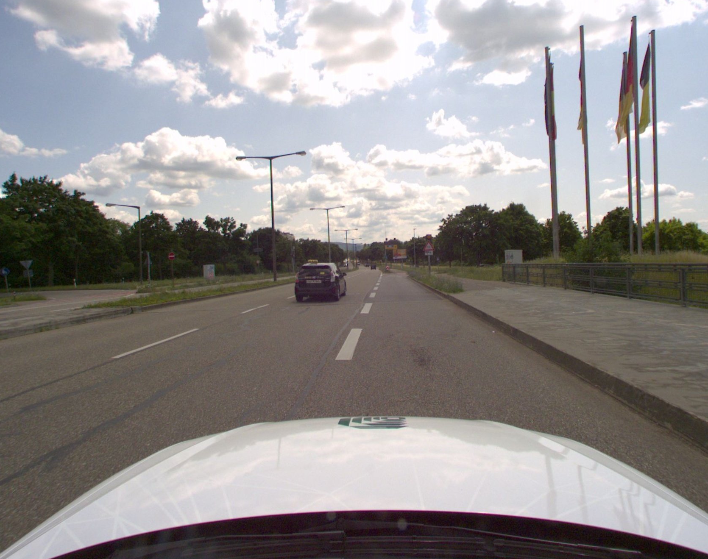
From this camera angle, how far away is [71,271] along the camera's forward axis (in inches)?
2711

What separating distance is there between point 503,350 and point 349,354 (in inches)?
102

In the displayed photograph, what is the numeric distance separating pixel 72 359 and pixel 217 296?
12886 mm

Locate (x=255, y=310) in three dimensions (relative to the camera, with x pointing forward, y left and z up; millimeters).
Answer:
(13612, 3192, -967)

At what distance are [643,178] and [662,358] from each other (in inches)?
1290

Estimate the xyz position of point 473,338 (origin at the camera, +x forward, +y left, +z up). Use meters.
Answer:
(8.13, -2.38, -1.15)

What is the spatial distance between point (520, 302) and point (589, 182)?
25.8 metres

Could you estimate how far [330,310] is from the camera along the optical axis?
13.0 metres

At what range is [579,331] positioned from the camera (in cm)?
734

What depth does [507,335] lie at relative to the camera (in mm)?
8307

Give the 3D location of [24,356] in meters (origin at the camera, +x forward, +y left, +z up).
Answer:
(7.22, 5.56, -1.27)

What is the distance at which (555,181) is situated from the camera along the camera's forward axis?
3827 cm

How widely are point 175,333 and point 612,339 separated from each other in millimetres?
8510

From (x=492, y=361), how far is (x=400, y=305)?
8.27 m

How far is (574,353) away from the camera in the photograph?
18.8ft

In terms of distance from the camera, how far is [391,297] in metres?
18.1

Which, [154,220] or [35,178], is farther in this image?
[154,220]

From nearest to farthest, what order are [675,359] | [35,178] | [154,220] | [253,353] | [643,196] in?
[675,359] → [253,353] → [643,196] → [35,178] → [154,220]

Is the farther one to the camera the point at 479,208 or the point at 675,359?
the point at 479,208

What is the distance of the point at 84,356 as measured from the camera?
23.4ft

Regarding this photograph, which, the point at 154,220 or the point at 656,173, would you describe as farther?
the point at 154,220

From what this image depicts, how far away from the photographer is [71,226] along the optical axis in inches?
2117

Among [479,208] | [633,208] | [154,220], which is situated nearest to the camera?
[633,208]
